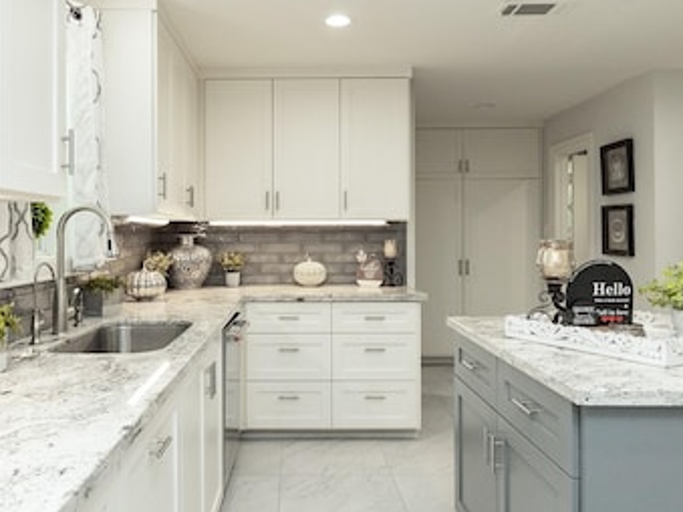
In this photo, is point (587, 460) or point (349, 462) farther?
point (349, 462)

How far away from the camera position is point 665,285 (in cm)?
200

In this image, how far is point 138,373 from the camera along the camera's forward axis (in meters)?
1.55

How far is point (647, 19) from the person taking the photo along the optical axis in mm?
3335

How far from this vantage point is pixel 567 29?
347cm

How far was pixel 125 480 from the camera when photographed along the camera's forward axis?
118cm

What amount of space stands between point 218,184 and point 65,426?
3.07 metres

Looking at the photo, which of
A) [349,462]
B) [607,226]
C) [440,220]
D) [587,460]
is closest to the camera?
[587,460]

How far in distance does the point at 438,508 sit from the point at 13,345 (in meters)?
2.01

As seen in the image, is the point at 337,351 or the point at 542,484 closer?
the point at 542,484

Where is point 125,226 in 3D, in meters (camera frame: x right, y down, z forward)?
(-1.28, -0.17, 3.51)

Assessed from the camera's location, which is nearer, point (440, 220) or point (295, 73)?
point (295, 73)

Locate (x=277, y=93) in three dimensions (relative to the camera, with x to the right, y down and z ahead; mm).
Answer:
(-446, -1098, 4084)

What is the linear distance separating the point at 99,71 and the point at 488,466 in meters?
2.15

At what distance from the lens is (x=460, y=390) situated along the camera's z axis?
2.56 m

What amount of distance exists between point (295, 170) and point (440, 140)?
2.59m

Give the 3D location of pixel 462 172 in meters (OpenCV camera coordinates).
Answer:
(1.19, -0.85, 6.27)

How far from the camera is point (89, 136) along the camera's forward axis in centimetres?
235

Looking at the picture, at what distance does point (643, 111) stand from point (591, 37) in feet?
3.69

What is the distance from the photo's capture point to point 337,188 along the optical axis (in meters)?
4.13

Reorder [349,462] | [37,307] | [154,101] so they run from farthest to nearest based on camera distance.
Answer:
1. [349,462]
2. [154,101]
3. [37,307]

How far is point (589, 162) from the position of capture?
210 inches

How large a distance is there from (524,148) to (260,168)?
10.8ft
